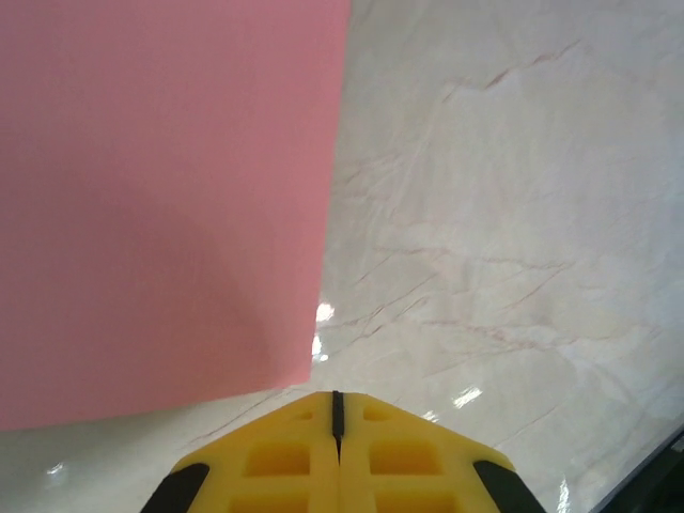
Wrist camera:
From the viewpoint, the spot at (618, 370) is farther than the spot at (454, 115) by approximately 10.0 centimeters.
Between the spot at (372, 228) and the spot at (526, 238), the one closer to the camera is the spot at (372, 228).
The actual distance between the spot at (618, 370) and the spot at (526, 238) is close to 12.6 centimeters.
The camera depth at the spot at (214, 356) is 10.0 centimeters.
